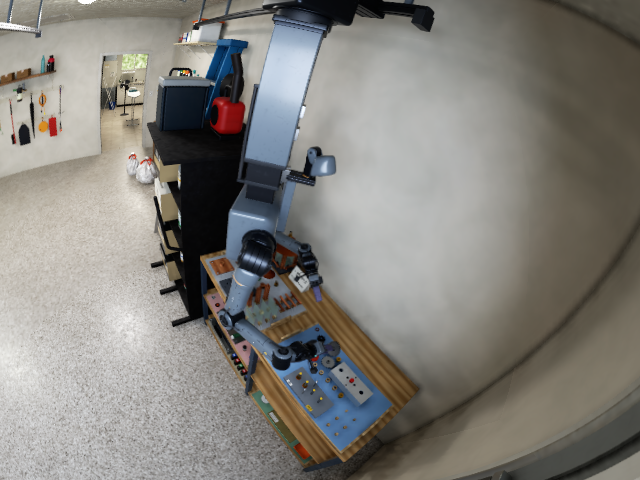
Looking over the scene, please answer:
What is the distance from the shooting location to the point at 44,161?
311.4 cm

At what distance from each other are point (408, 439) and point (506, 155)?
171.5 centimetres

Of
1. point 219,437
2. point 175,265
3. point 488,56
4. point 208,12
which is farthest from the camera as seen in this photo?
point 208,12

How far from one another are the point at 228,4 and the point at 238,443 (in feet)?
11.001

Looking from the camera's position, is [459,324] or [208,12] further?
[208,12]

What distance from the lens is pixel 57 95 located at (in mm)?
2659

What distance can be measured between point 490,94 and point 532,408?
111.4 cm

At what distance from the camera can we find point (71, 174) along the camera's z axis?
10.573 ft

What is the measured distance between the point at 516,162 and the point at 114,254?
3.498 m

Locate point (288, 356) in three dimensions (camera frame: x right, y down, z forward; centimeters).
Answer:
(-11.7, 43.1, 91.7)

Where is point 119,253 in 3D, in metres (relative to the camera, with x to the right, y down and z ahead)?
(-2.281, 0.154, 2.429)

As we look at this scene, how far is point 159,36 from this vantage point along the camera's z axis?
3393 millimetres

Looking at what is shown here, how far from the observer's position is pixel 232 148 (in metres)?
1.568

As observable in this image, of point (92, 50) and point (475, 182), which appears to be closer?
point (475, 182)

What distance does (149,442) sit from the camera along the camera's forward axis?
47.36 inches

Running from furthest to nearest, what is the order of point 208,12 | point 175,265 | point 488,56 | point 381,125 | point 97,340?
point 208,12
point 175,265
point 97,340
point 381,125
point 488,56

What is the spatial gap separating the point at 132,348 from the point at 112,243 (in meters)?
1.468

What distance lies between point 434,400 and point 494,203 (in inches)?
45.44

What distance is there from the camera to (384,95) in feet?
3.756

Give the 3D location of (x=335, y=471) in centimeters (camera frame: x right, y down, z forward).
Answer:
(11.4, 170.0, 143.3)

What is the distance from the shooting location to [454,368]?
1.151m

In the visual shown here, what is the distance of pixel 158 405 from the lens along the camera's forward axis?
1.455 metres
